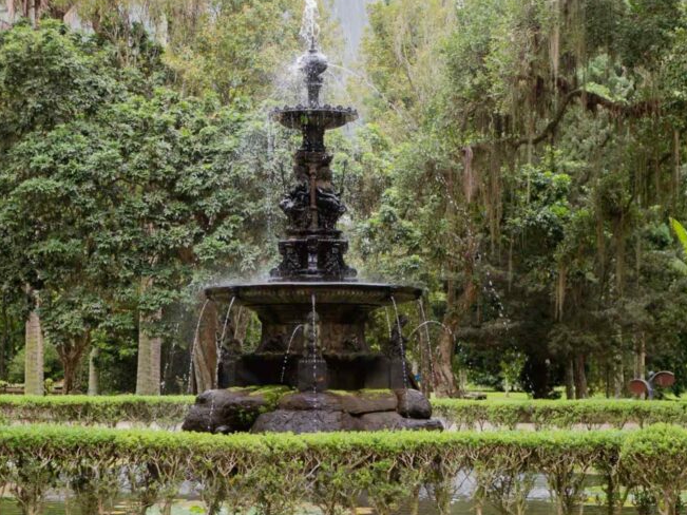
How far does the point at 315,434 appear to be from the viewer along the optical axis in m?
9.44

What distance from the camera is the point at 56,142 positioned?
23.8 m

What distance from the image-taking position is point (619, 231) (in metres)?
21.6

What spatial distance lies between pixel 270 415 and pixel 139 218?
42.1ft

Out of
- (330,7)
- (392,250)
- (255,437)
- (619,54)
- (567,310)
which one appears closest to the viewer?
(255,437)

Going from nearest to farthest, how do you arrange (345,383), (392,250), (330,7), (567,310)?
(345,383) < (392,250) < (567,310) < (330,7)

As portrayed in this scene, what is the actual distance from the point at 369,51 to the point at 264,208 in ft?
58.6

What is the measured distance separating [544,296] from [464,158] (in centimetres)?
1161

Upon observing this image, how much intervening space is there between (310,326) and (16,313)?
14.6 m

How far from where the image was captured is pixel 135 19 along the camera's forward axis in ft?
99.3

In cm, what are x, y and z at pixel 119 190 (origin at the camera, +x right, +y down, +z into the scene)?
(-537, -161, 2415)

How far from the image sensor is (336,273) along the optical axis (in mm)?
13401

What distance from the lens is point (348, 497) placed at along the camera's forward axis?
363 inches

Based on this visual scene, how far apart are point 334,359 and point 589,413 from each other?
726 cm

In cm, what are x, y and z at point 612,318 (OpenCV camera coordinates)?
(809, 182, 3066)

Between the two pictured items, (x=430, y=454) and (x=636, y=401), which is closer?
(x=430, y=454)

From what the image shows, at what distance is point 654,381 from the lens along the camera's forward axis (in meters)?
26.8

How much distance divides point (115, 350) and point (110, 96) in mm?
14396

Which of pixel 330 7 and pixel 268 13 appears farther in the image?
pixel 330 7

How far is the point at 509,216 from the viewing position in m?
28.0

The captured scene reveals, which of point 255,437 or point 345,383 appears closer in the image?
point 255,437

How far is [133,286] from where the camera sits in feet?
79.4

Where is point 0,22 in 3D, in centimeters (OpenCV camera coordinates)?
(-1238, -848, 3620)
